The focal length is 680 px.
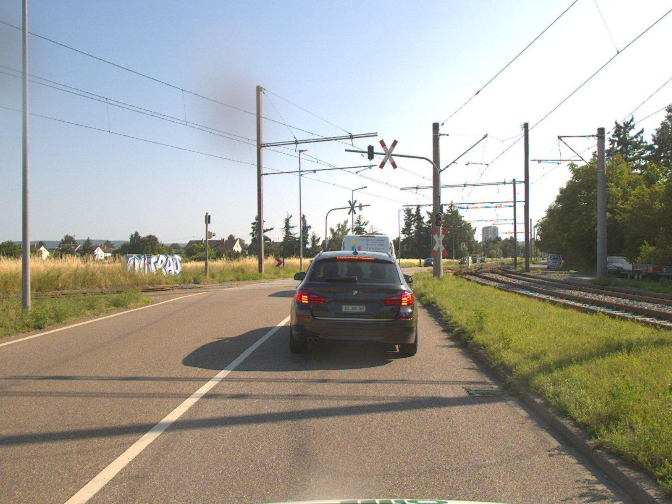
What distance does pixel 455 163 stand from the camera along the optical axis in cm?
3344

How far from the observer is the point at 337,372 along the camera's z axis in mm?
8553

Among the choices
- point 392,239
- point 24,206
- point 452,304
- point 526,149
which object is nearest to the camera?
point 24,206

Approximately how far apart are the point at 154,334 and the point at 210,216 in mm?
22715

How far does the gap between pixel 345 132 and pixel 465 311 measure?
2489 cm

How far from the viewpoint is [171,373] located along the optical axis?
840 cm

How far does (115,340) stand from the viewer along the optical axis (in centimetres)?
1120

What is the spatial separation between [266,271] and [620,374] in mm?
36860

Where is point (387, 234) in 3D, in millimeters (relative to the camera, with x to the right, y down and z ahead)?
(1713, -536, 22471)

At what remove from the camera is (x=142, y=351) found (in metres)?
9.97

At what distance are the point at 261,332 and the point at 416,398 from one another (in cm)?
579

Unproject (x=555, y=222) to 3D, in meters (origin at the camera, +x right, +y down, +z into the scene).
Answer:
(20.83, -2.69, 63.89)

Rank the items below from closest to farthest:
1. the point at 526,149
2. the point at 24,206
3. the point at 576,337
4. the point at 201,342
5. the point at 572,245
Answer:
1. the point at 576,337
2. the point at 201,342
3. the point at 24,206
4. the point at 526,149
5. the point at 572,245

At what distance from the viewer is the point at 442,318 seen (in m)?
14.8

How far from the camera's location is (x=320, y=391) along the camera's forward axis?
7374 millimetres

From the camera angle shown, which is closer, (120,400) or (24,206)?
(120,400)

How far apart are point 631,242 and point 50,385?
49.1 meters

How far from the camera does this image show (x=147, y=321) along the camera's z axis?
45.9ft

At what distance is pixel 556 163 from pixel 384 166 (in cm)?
925

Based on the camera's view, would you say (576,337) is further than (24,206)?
No

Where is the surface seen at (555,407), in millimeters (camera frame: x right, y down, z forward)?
(2022, 1365, 6186)

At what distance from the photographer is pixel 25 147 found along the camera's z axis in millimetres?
13511

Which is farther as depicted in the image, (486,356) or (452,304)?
(452,304)
